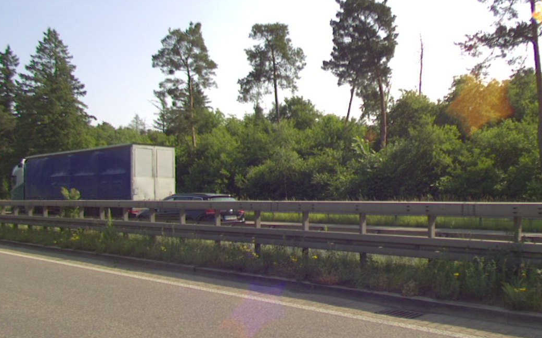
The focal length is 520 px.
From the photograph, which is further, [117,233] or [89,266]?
[117,233]

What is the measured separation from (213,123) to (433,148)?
41592 mm

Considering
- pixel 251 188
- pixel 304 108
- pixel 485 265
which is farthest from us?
pixel 304 108

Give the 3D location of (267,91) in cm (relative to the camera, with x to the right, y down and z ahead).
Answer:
(-30, -673, 4691)

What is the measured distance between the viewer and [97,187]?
2887 cm

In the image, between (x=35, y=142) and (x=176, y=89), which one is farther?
(x=35, y=142)

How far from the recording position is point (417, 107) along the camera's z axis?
49.9 m

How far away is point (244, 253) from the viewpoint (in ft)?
32.1

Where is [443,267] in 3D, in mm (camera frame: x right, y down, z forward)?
(2691, 1490, 7849)

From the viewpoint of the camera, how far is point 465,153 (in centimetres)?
3378

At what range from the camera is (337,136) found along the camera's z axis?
173 feet

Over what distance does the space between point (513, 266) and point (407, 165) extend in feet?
101

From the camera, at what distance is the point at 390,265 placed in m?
8.26

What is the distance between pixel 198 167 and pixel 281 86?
21.7m

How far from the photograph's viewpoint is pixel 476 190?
110ft

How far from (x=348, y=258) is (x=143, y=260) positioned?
456 cm

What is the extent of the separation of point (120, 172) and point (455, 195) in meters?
21.0

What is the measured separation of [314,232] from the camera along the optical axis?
10130 mm

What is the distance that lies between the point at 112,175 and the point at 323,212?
20736 mm

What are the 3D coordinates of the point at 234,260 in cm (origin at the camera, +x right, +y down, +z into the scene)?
(-67, 165, 958)

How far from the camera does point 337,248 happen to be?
874cm

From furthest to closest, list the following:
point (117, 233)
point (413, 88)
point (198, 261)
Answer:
point (413, 88) > point (117, 233) > point (198, 261)

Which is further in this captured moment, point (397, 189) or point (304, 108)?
point (304, 108)
